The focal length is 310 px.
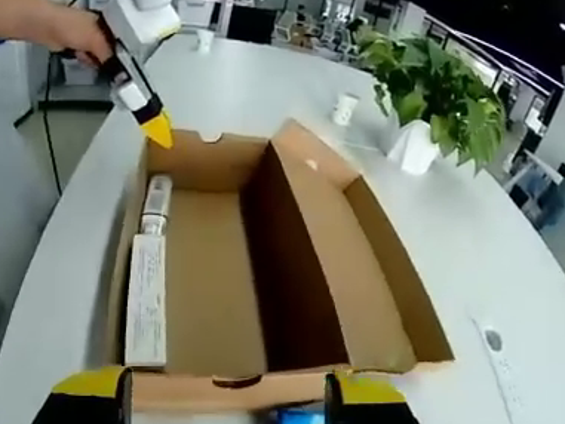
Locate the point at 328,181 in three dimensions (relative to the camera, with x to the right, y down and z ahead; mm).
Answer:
(68, -44, 453)

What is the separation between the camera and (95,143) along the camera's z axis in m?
0.44

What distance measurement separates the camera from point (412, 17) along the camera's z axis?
5193mm

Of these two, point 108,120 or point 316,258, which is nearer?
point 316,258

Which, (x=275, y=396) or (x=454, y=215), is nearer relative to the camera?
(x=275, y=396)

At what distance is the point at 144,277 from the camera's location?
0.21 metres

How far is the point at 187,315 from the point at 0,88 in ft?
7.37

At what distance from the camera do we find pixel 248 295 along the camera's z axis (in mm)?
308

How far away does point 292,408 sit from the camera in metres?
0.20

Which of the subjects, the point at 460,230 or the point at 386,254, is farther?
the point at 460,230

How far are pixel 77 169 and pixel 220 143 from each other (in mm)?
216

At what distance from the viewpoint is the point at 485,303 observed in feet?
1.39

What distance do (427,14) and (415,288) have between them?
6.96 meters

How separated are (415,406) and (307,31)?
6.37 m

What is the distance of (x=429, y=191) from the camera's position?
25.61 inches

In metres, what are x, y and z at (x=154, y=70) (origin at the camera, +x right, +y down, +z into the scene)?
(-0.353, -0.419, 0.790)

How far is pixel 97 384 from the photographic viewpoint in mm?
77
